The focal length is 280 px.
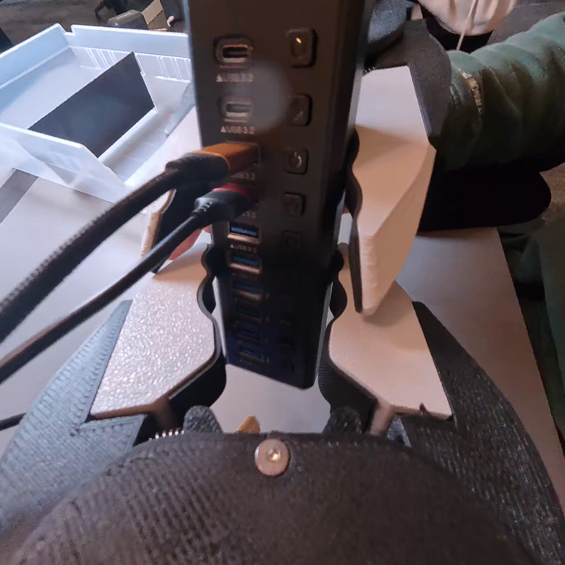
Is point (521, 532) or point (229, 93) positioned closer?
point (521, 532)

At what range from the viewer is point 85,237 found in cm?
6.1

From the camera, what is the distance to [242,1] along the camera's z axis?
0.064 metres

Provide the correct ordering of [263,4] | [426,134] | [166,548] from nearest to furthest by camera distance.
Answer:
[166,548] < [263,4] < [426,134]

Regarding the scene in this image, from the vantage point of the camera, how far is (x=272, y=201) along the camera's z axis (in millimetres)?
93

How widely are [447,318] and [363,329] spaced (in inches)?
7.56

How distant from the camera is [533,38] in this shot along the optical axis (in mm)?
216

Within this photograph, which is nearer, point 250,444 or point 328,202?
point 250,444

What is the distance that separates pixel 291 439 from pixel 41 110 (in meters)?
0.583

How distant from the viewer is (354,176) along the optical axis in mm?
86

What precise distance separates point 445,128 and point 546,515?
0.244 metres

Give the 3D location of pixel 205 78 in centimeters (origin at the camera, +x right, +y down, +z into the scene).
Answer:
(-2.3, -5.9, 7.7)

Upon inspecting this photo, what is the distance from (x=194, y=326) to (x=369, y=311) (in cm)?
5.0

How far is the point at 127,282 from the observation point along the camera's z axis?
0.085 m

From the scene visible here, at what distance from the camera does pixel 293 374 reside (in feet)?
0.431

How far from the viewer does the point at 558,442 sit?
0.195 metres

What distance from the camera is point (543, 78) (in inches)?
8.19

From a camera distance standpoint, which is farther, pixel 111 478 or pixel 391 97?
pixel 391 97

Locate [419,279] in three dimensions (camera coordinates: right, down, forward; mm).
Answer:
(122, -4, 256)

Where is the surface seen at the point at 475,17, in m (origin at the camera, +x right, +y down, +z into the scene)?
(0.432, -0.596, 0.606)

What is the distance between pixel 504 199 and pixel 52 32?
0.626 meters

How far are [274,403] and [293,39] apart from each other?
0.215m

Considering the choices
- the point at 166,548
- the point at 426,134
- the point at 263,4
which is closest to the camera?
the point at 166,548
